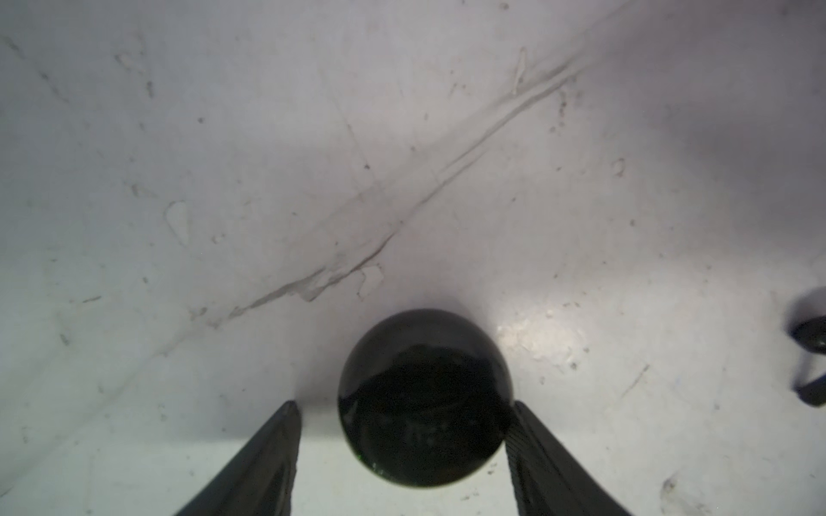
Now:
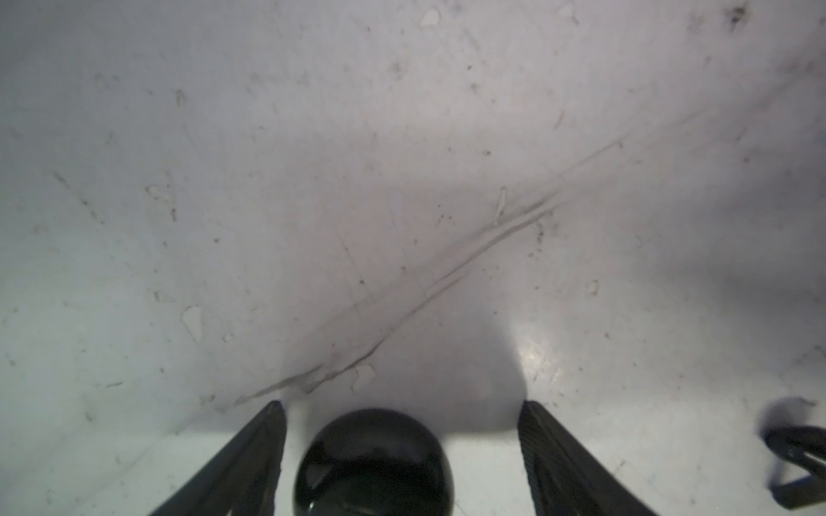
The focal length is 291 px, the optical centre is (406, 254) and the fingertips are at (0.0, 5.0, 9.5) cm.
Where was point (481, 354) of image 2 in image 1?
[499, 249]
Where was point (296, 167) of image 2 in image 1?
[289, 26]
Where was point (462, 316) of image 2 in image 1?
[478, 205]
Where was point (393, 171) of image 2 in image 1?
[400, 30]
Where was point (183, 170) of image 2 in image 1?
[158, 33]
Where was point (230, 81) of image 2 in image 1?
out of view
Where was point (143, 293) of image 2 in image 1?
[120, 187]
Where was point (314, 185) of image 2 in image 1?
[311, 48]
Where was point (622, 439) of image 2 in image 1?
[646, 341]
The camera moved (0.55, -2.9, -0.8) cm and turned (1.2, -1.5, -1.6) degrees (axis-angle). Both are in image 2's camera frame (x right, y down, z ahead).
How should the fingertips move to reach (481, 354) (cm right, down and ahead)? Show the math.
In image 1: (499, 249)
Lens distortion: small
Without the rotation = (499, 249) rotated by (-1.2, 1.5, 1.6) degrees = (507, 258)
Parallax in y = 258 - 354 = -96 px
Pixels from centre = 258 - 254 = 4 px
Depth = (focal length × move down - pixels from centre × move ahead) / parallax = (291 × (-2.9) - 4 × (-0.8)) / (-96) = (-843.9 - (-3.2)) / (-96) = -840.7 / (-96) = 8.8 cm
Right of the camera ≈ 2.3 cm
Down from the camera ≈ 2.8 cm
From the fingertips = (right, down, depth) - fingertips = (2.3, 2.8, 8.8) - (0.0, 5.0, 9.5) = (2.3, -2.2, -0.7) cm
Between the fingers? no
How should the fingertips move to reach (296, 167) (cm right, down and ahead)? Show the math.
In image 1: (289, 26)
Lens distortion: small
Without the rotation = (289, 26) rotated by (-1.2, 1.5, 1.6) degrees = (306, 35)
Parallax in y = 35 - 167 = -132 px
Pixels from centre = 35 - 254 = -219 px
Depth = (focal length × move down - pixels from centre × move ahead) / parallax = (291 × (-2.9) - (-219) × (-0.8)) / (-132) = (-843.9 - 175.2) / (-132) = -1019.1 / (-132) = 7.7 cm
Right of the camera = (x - centre x) × depth / focal length = (296 - 406) × 7.7 / 291 = -2.9 cm
Down from the camera = (y - centre y) × depth / focal length = (167 - 254) × 7.7 / 291 = -2.3 cm
From the fingertips = (right, down, depth) - fingertips = (-2.9, -2.3, 7.7) - (0.0, 5.0, 9.5) = (-2.9, -7.3, -1.8) cm
Between the fingers? no
